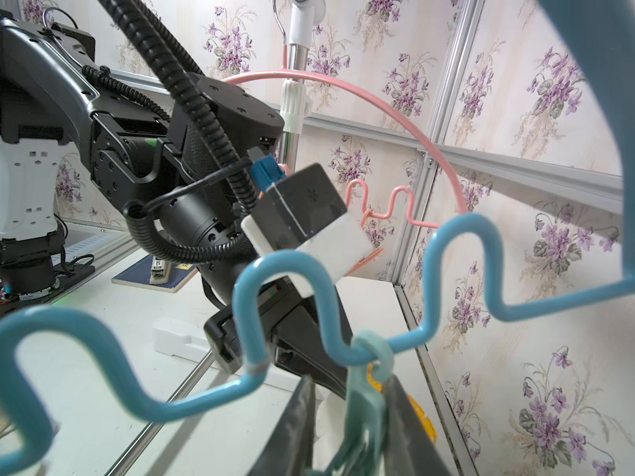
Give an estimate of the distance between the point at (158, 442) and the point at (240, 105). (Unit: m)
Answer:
~0.389 m
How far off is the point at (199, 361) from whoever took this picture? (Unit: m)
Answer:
~0.464 m
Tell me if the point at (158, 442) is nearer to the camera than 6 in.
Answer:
nope
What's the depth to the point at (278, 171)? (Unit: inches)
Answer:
~5.1 in
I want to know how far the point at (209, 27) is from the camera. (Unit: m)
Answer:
~0.672 m
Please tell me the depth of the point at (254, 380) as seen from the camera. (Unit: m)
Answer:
~0.069 m
